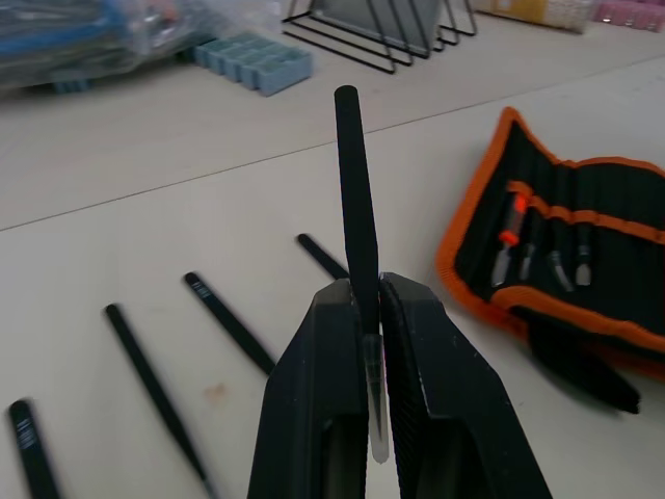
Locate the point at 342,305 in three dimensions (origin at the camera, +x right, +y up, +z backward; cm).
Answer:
(0.2, -1.1, -7.6)

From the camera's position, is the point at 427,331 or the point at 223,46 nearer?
the point at 427,331

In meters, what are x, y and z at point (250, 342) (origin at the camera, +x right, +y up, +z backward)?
(-0.036, -0.043, -0.187)

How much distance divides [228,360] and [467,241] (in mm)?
138

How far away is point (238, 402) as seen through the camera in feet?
0.554

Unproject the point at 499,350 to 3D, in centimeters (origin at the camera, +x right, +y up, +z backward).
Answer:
(7.8, -4.8, -19.0)

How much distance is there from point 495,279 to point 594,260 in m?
0.066

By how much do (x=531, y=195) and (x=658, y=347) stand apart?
0.395 feet

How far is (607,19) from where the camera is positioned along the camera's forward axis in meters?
0.535

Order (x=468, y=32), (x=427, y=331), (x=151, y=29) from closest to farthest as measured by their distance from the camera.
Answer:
(x=427, y=331) < (x=151, y=29) < (x=468, y=32)

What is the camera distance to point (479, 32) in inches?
19.76

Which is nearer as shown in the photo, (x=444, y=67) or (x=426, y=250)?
(x=426, y=250)

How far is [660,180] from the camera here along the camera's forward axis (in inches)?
10.56

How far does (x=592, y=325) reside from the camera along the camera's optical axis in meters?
0.170

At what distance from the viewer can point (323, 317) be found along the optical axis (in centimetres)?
7.3

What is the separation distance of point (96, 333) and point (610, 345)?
0.759 ft

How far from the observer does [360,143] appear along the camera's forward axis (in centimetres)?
11.1

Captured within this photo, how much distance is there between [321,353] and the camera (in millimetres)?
65

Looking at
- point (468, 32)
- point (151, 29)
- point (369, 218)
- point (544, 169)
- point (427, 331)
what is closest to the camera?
point (427, 331)

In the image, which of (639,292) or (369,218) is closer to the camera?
(369,218)

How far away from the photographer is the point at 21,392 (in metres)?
0.171

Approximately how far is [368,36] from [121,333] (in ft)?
1.359

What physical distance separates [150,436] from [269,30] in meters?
0.415
